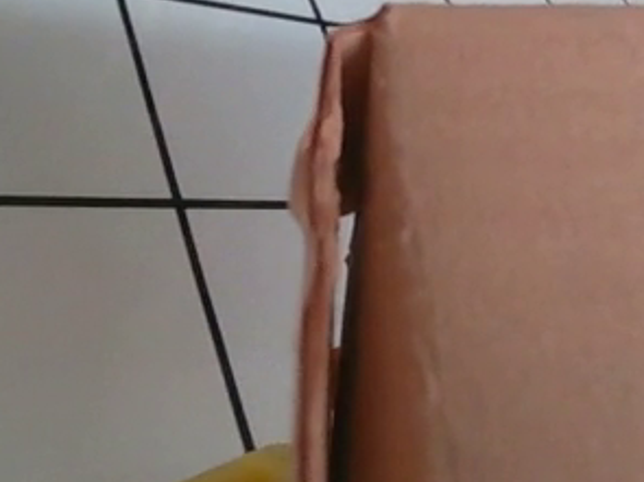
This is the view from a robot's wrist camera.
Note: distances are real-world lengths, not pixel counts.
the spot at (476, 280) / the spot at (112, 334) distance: 20 cm
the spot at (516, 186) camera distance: 7 cm
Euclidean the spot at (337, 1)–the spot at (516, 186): 36 cm
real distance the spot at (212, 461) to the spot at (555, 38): 20 cm
